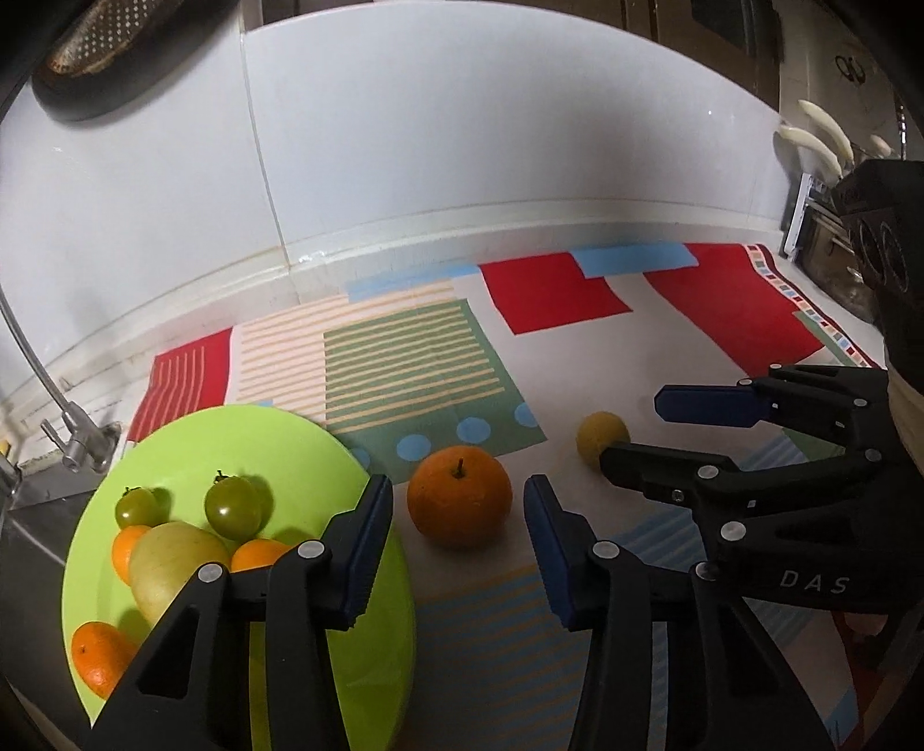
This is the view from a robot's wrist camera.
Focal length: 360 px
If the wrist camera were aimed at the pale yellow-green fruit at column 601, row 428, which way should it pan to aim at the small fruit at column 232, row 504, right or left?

left

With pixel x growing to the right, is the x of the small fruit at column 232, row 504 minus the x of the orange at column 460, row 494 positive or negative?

negative

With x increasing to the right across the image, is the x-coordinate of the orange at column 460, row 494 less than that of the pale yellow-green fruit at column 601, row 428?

yes

